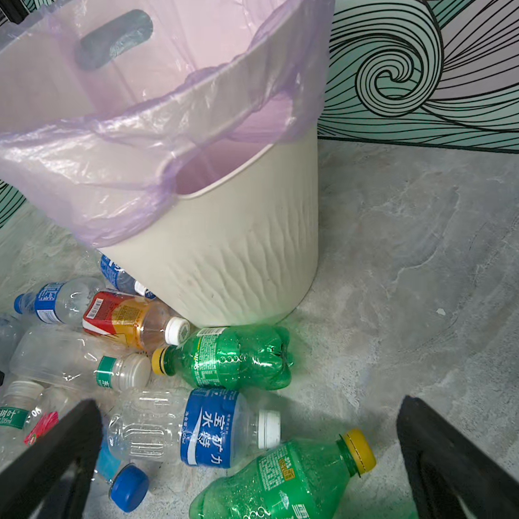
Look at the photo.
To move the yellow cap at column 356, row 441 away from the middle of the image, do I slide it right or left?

right

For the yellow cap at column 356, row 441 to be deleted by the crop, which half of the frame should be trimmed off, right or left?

right

